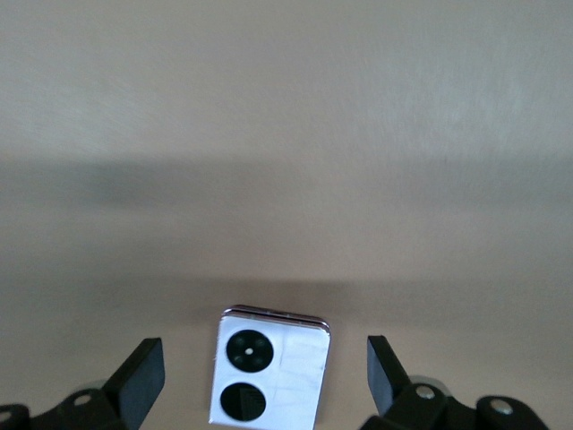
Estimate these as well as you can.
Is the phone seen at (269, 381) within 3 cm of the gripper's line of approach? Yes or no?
no
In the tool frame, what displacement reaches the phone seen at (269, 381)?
0.1 cm to the left, then 5.5 cm down, then 5.6 cm forward
